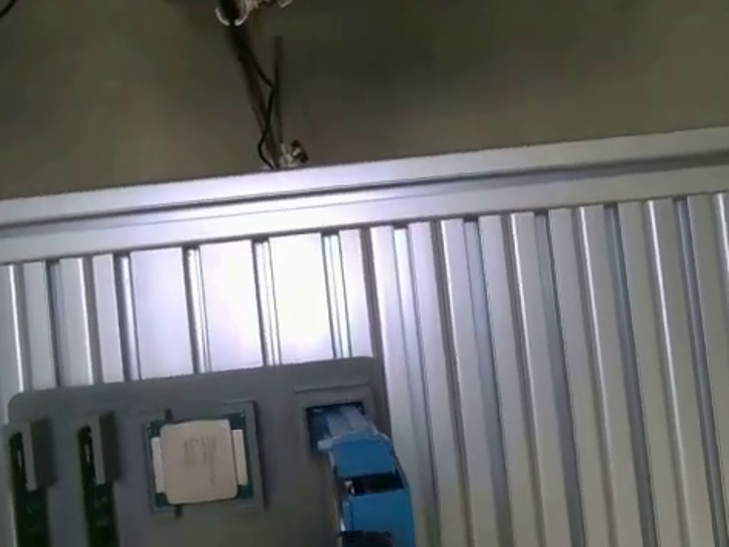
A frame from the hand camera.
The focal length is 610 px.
### What's the distance to the disk near (366, 483) from the camera position, in centimeters? Reply in plain English.
The camera is 17.7 centimeters from the disk near (366, 483).

### quick q: the tabletop near (597, 401) under 80 centimeters from the cam?
Yes

### Please tell me the depth of the point at (430, 57) as seen from the camera. Report lengths in centimeters. Reply in plain English.
It's about 123.4 centimeters away.

### distance camera the point at (524, 6)
Report lengths in centimeters. Reply in plain English.
Around 126.7 centimeters.

### Estimate the distance from the camera to the point at (638, 516). Report lengths in centimeters. Reply in plain English.
I'd say 33.6 centimeters.

